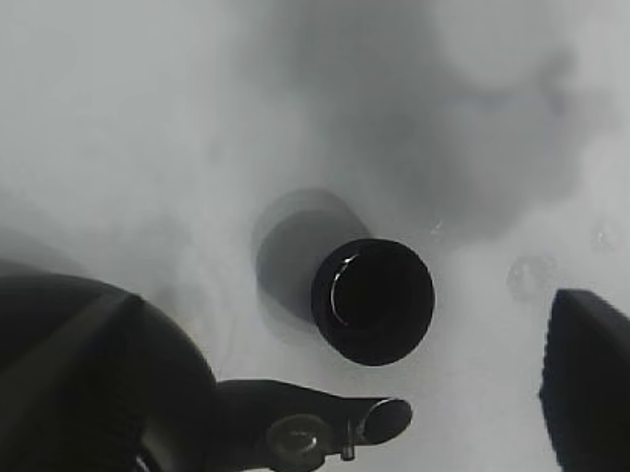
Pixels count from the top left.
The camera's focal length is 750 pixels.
If you widened the canvas to add room next to the spout on the side away from the kettle, which edge would you extend, right or left?
right
In a mirrored, selfie-style preview of this shot, which way from the spout is the kettle: left or right?
right
